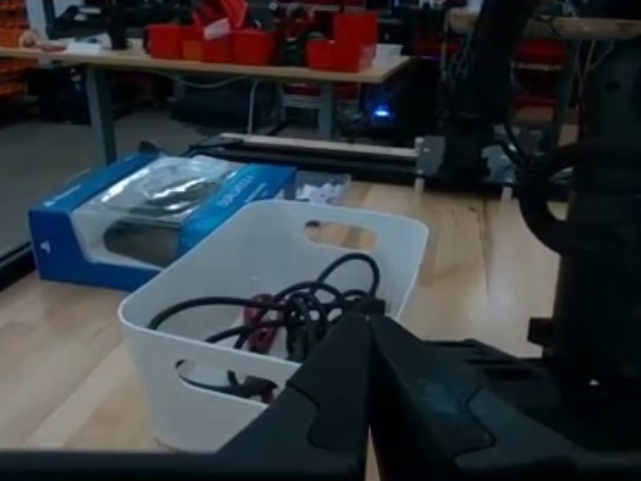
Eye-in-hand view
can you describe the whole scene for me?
it looks like a workshop, with a light wooden tabletop holding a white plastic bin of tangled cables and a blue box with a clear window. dark gripper fingers reach in from the bottom, and there's black equipment on the right. behind that is another table with red bins on it.
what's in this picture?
a robot gripper is over a wooden table with a white bin of cables and a blue box on it.
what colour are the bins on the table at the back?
they're red.
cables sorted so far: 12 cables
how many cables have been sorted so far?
12 cables have been sorted so far.
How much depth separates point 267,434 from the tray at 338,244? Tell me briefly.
Close to 384 mm.
